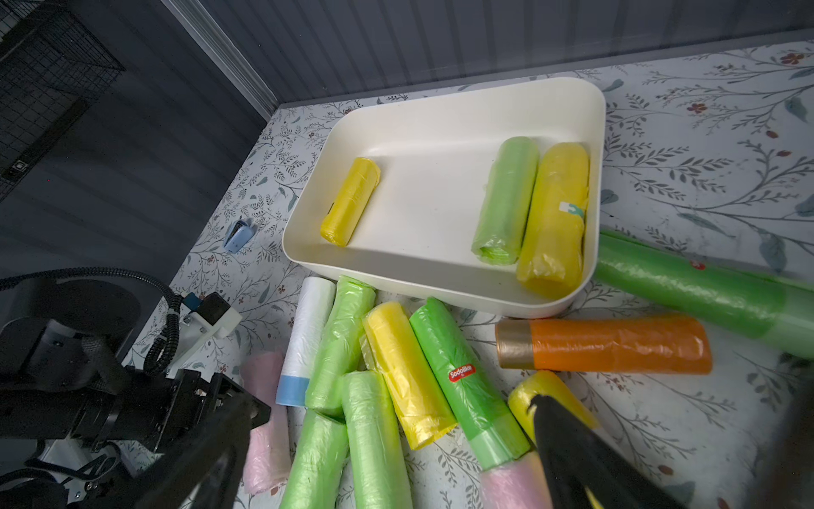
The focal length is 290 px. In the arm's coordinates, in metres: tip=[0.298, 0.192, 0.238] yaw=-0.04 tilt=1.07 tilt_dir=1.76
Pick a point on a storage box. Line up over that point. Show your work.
Storage box: pixel (439, 293)
Where the gripper would land: (480, 431)
Gap right in the image ≈ -0.019 m
Gap up in the image ≈ 0.109 m
Image right, in the arm's axes = (cos(yaw), sin(yaw)) = (cos(-0.04), sin(-0.04)) = (0.999, -0.040)
Image up, in the arm's axes = (-sin(yaw), cos(yaw)) = (0.040, 0.999)
Move = gap right × image right + gap up × image up = -0.019 × (0.999, -0.040) + 0.109 × (0.040, 0.999) = (-0.015, 0.110) m
Goal = tip + move = (0.298, 0.192) + (-0.015, 0.110) = (0.283, 0.302) m
Length of the move = √((-0.015)² + 0.110²) = 0.111 m
Lined up to begin with (within 0.02 m)? 0.111 ≥ 0.02, so no
